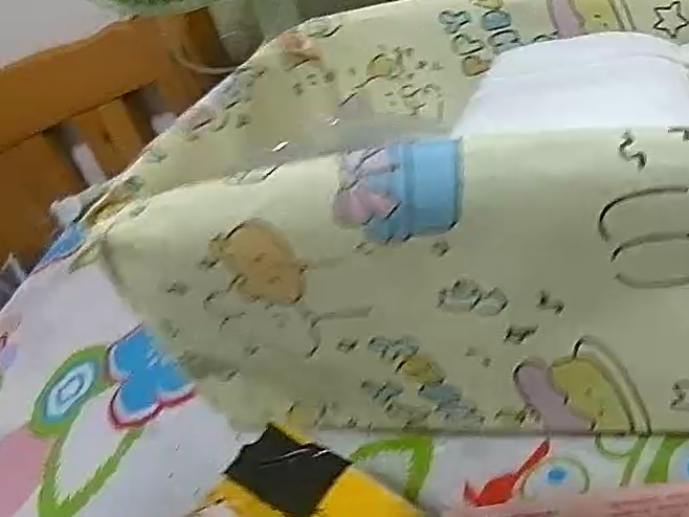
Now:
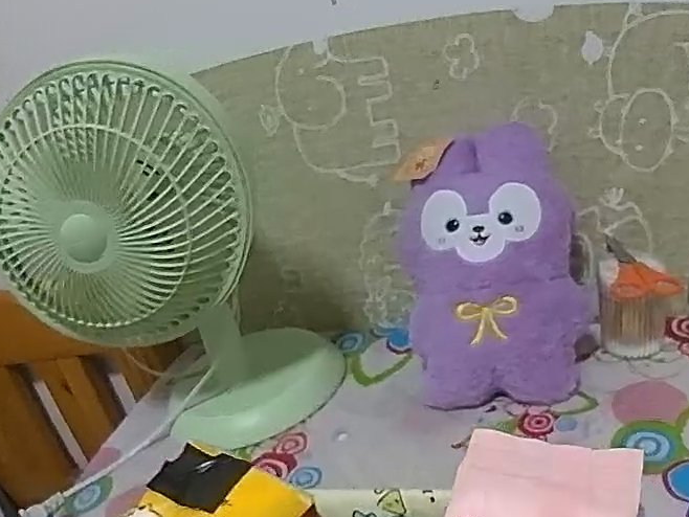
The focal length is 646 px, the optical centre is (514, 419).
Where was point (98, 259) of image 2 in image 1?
out of view
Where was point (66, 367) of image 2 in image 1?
[108, 114]
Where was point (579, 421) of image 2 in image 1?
hidden
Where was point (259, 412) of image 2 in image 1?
hidden
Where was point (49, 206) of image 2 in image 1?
out of view
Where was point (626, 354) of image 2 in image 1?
out of view
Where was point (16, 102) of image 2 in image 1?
out of view
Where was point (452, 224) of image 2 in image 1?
out of view
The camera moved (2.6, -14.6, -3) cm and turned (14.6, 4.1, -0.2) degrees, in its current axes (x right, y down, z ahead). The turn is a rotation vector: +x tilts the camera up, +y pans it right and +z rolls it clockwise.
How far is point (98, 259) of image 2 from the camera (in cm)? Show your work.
In image 1: out of view, so can't triangulate
Depth ≈ 34.5 cm
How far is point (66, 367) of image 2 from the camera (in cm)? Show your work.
In image 1: (108, 114)
Lens distortion: too large to triangulate
Depth ≈ 65.7 cm
